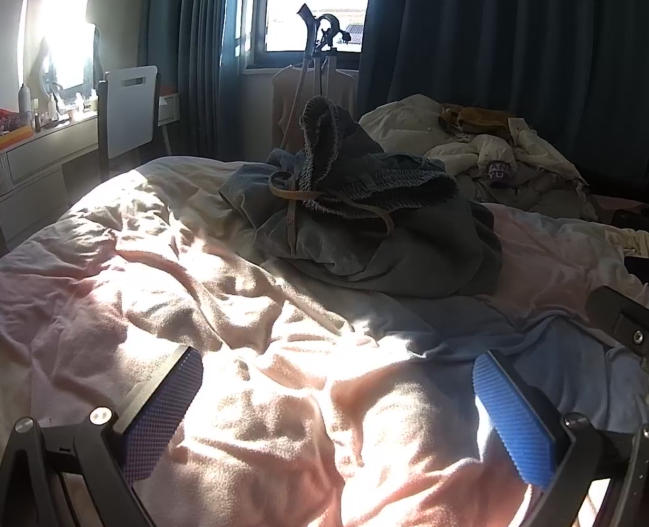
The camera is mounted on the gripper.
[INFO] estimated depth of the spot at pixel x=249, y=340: 30.4 cm.
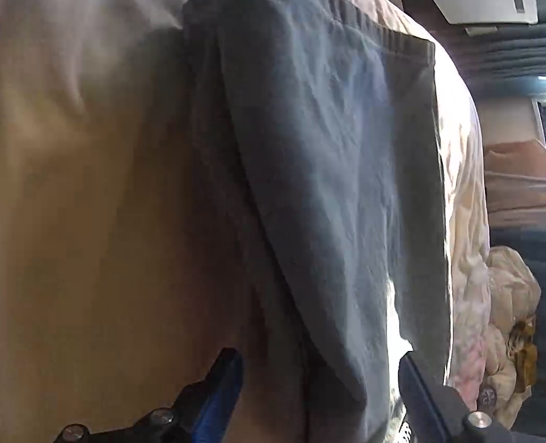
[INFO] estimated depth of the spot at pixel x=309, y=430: 12.3 cm.
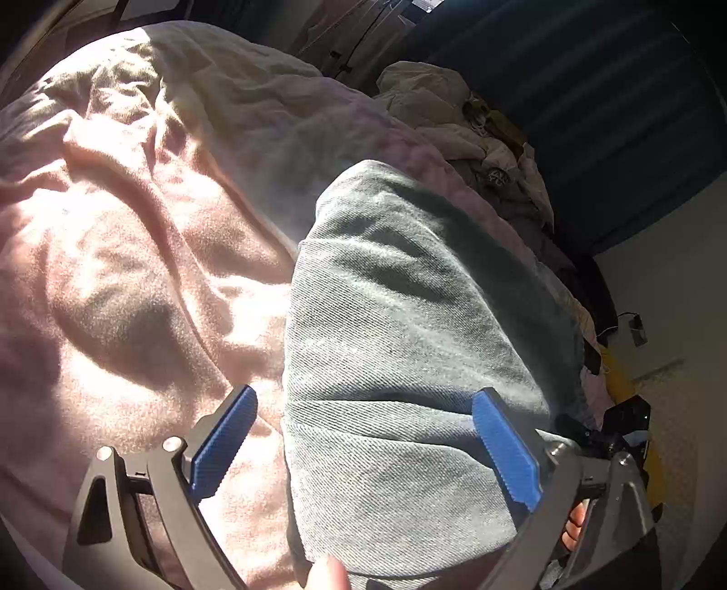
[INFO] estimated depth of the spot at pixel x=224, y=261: 15.6 cm.
